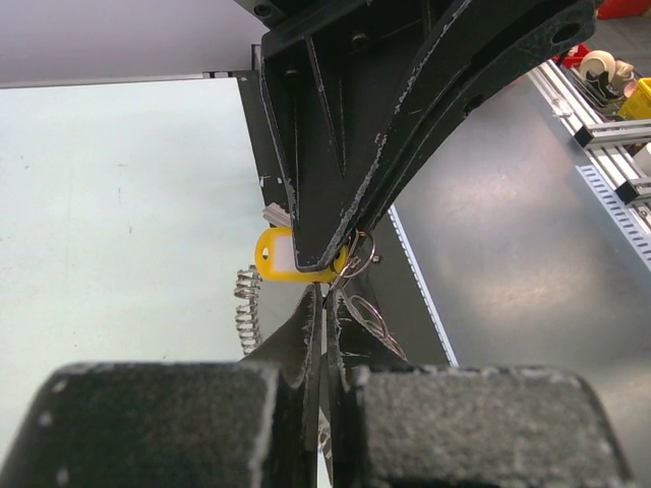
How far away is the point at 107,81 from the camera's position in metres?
0.60

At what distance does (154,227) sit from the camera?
0.48 m

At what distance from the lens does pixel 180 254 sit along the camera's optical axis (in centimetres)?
46.4

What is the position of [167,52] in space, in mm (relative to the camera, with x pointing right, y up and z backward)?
(-265, 319, -645)

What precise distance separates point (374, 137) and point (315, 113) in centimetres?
2.7

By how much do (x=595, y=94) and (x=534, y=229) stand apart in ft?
7.02

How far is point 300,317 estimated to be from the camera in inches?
4.37

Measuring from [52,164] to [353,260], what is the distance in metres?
0.52

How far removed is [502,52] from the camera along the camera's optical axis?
0.384ft

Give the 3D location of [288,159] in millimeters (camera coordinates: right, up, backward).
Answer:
(-15, 32, -144)

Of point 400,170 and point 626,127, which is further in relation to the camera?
point 626,127

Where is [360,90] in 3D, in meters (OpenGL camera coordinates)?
(0.010, 0.051, -0.129)

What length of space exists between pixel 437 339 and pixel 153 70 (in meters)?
0.62

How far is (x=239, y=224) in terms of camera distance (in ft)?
1.63

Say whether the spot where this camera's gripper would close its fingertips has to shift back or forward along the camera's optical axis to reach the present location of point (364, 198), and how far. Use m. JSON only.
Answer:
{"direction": "back", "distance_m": 0.019}

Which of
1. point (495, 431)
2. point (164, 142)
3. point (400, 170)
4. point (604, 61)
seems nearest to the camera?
point (495, 431)

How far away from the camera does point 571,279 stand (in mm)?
525

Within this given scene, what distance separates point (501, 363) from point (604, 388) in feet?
0.40

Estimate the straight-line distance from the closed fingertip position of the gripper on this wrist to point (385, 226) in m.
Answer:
0.38

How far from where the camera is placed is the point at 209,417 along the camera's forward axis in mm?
32

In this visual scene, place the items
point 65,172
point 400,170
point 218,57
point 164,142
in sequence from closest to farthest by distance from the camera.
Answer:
point 400,170 < point 65,172 < point 164,142 < point 218,57

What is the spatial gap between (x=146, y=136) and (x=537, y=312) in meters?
0.57

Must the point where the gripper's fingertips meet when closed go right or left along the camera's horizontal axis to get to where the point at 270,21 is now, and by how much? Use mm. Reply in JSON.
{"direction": "left", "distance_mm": 19}

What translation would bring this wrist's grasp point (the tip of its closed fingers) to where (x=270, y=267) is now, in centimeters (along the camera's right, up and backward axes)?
(-2.2, 0.9, -1.1)

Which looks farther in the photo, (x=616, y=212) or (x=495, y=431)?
(x=616, y=212)

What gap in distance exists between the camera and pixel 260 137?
0.58 metres
